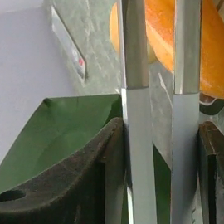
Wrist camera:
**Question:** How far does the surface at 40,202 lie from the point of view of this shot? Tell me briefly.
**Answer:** Around 7.0 cm.

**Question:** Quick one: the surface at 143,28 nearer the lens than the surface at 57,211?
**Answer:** no

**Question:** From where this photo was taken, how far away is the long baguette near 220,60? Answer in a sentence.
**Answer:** That's 24.3 cm.

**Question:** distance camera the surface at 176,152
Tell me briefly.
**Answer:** 13.1 cm, roughly.

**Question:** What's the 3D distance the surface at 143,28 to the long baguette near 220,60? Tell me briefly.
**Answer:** Somewhere around 13.5 cm.

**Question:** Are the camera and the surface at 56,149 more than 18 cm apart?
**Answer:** yes

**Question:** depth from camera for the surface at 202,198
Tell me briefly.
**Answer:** About 13.3 cm.

